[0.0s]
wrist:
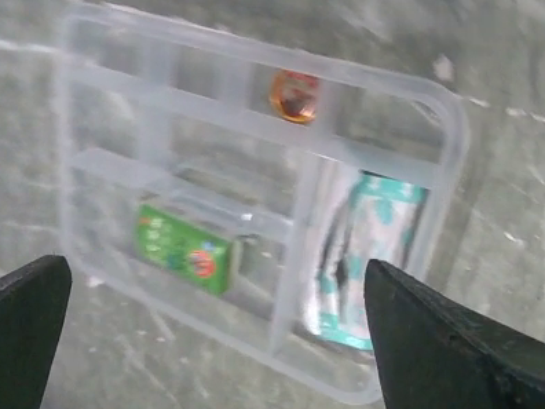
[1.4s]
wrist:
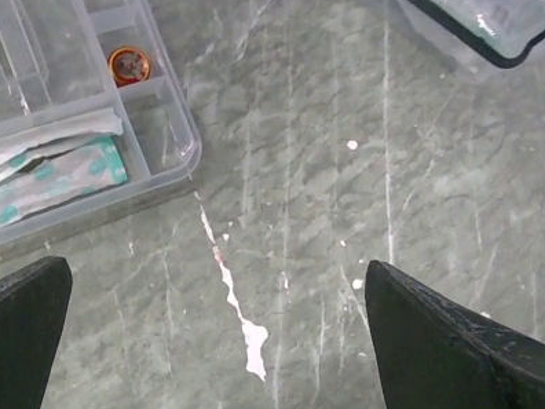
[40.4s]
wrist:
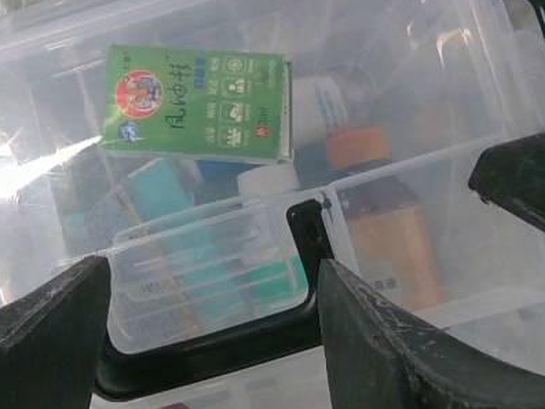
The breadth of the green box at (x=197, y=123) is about 3.4 cm.
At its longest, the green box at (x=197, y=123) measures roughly 5.7 cm.
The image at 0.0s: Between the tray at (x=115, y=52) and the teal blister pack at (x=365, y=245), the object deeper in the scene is the tray.
